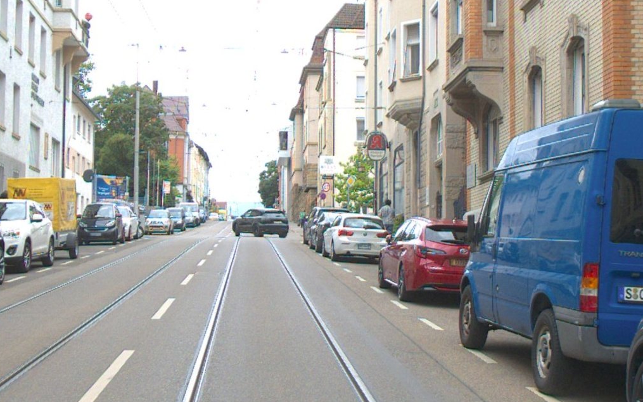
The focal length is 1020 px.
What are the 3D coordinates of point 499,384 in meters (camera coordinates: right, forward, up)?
(1.59, 9.25, -1.57)

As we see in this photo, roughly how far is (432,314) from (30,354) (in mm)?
7185

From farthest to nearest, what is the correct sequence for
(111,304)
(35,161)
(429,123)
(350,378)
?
1. (35,161)
2. (429,123)
3. (111,304)
4. (350,378)

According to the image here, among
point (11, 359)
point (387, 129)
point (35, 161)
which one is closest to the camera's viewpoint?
point (11, 359)

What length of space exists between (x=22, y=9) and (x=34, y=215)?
61.0 feet

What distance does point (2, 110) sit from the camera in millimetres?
36717

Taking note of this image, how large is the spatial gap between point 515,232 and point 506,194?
70 centimetres

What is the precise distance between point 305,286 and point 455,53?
30.7 ft

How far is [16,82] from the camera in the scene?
3801cm

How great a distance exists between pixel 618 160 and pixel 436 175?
2662cm

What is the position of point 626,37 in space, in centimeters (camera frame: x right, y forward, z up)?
(516, 1760, 264)

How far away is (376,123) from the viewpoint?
49007 mm

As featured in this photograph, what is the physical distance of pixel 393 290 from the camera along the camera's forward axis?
2028 centimetres

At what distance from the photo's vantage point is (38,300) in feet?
53.8

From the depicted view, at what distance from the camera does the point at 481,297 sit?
454 inches

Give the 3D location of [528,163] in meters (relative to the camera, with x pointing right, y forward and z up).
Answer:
(2.03, 10.20, 0.36)

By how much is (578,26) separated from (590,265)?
39.9 ft

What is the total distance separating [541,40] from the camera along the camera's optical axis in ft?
72.0

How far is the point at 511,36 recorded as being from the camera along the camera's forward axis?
2434 centimetres

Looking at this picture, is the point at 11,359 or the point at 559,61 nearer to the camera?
the point at 11,359

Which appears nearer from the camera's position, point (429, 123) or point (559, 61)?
point (559, 61)

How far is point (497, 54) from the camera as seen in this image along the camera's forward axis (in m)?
25.0

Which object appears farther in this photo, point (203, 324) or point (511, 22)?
point (511, 22)
